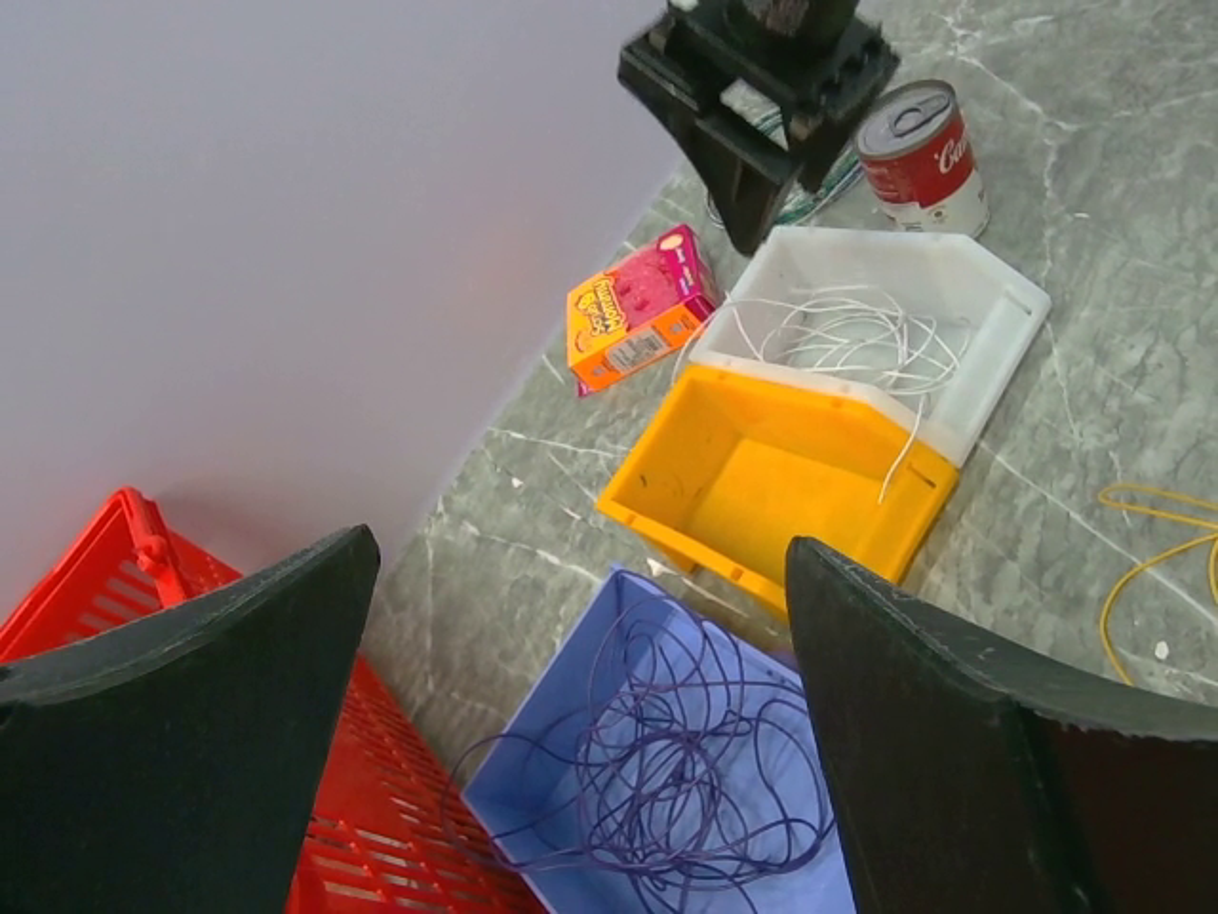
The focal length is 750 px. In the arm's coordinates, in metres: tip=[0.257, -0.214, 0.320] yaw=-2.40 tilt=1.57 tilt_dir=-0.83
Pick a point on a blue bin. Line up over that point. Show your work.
Blue bin: pixel (522, 781)
Spot straight below the gripper: (962, 846)
Error right in the picture ~ -0.239 m
Error up in the picture ~ 0.057 m
Picture right, in the arm's axes = (cos(yaw), sin(yaw)) = (cos(-2.40), sin(-2.40)) = (-0.737, -0.675)
Picture up, in the arm's axes = (-sin(yaw), cos(yaw)) = (0.675, -0.737)
Move = error right * picture right + error up * picture up = -0.239 * (-0.737, -0.675) + 0.057 * (0.675, -0.737) = (0.215, 0.119) m
Goal = tip + move = (0.257, -0.214) + (0.215, 0.119) = (0.472, -0.095) m
Distance to move = sqrt(0.215**2 + 0.119**2) = 0.246 m
Already lined up (within 0.02 m)? 0.246 >= 0.02, so no
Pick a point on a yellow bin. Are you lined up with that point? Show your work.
Yellow bin: pixel (746, 465)
Spot straight below the gripper: (962, 846)
Error right in the picture ~ -0.077 m
Error up in the picture ~ 0.258 m
Picture right, in the arm's axes = (cos(yaw), sin(yaw)) = (cos(-2.40), sin(-2.40)) = (-0.737, -0.675)
Picture up, in the arm's axes = (-sin(yaw), cos(yaw)) = (0.675, -0.737)
Move = error right * picture right + error up * picture up = -0.077 * (-0.737, -0.675) + 0.258 * (0.675, -0.737) = (0.231, -0.138) m
Goal = tip + move = (0.257, -0.214) + (0.231, -0.138) = (0.488, -0.352) m
Distance to move = sqrt(0.231**2 + (-0.138)**2) = 0.269 m
Lined up (within 0.02 m)? 0.269 >= 0.02, so no
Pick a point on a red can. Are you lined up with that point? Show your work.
Red can: pixel (916, 153)
Spot straight below the gripper: (962, 846)
Error right in the picture ~ 0.101 m (as if seen from straight overhead; perspective puts the point's pixel left of the landing spot)
Error up in the picture ~ 0.368 m
Picture right, in the arm's axes = (cos(yaw), sin(yaw)) = (cos(-2.40), sin(-2.40)) = (-0.737, -0.675)
Picture up, in the arm's axes = (-sin(yaw), cos(yaw)) = (0.675, -0.737)
Move = error right * picture right + error up * picture up = 0.101 * (-0.737, -0.675) + 0.368 * (0.675, -0.737) = (0.174, -0.339) m
Goal = tip + move = (0.257, -0.214) + (0.174, -0.339) = (0.431, -0.553) m
Distance to move = sqrt(0.174**2 + (-0.339)**2) = 0.381 m
Lined up (within 0.02 m)? 0.381 >= 0.02, so no
